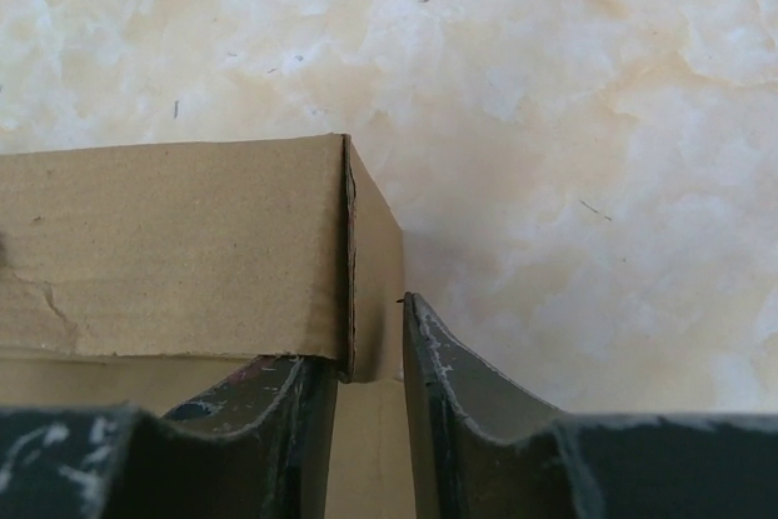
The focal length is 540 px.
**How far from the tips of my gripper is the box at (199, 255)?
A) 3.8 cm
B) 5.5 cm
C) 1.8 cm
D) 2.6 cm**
B

